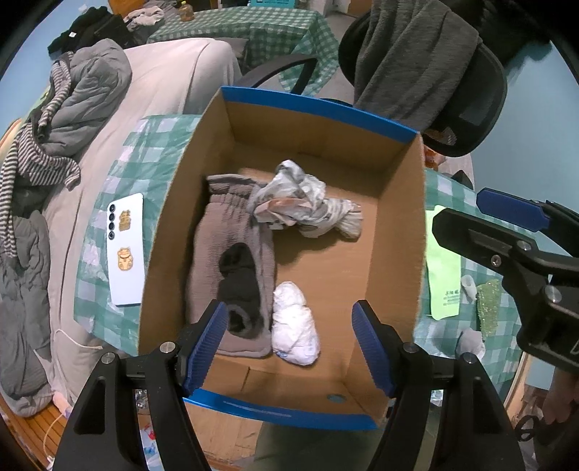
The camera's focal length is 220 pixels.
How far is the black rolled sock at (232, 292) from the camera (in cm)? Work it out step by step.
Real size: about 4.5 cm
Opposite edges: (216, 295), (259, 288)
Size in the image = sqrt((259 - 216)^2 + (295 - 288)^2) = 44 px
Distance = focal length * real size / size in the image = 220 * 4.5 / 44 = 22.5 cm
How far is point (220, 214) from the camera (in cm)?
21.9
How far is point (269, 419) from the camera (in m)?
0.140
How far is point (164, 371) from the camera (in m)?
0.060
